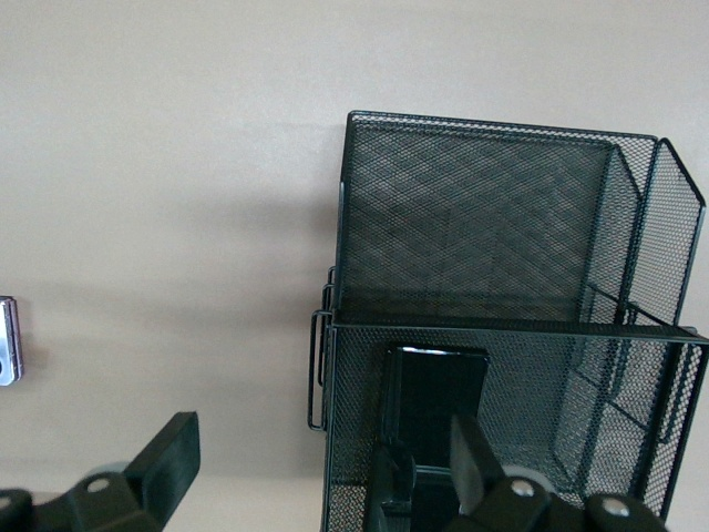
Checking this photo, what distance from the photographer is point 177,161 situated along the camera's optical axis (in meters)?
0.385

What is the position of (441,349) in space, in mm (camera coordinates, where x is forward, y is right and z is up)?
(287, 56, -55)

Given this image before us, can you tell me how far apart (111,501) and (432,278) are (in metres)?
0.344

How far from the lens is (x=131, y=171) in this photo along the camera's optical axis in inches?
15.20

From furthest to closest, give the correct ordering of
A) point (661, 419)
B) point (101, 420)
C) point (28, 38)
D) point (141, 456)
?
point (101, 420) → point (28, 38) → point (661, 419) → point (141, 456)

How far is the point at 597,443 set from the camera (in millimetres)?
380

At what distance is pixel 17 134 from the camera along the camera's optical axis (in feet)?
1.235

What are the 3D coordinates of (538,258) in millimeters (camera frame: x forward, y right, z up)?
(414, 176, 9)

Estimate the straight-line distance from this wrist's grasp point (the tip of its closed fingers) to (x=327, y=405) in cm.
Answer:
13.4

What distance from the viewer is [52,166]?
38.3 cm

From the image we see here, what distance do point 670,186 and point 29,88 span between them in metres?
0.526

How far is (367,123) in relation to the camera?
0.379 metres

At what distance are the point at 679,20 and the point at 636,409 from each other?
0.337 m

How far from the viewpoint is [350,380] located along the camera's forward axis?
29.6 cm

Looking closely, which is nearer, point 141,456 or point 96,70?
point 141,456

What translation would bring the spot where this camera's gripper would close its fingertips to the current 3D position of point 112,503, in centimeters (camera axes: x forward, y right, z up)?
(-6.5, -4.6, 0.5)

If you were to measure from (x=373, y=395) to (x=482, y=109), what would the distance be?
26.7 centimetres

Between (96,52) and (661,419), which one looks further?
(96,52)

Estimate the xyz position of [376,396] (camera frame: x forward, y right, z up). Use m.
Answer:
(0.301, 0.013, -0.090)

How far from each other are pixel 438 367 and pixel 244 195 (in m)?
0.232

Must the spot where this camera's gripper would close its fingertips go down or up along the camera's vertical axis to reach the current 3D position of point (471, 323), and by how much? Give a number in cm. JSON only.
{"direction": "up", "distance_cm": 2.4}

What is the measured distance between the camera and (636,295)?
1.129ft

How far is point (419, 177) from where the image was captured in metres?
0.393

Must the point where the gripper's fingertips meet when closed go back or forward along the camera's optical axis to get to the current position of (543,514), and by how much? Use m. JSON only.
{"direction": "back", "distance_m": 0.067}

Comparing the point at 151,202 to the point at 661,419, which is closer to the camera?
the point at 661,419

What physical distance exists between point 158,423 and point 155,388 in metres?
0.041

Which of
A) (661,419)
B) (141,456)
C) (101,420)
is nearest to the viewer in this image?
(141,456)
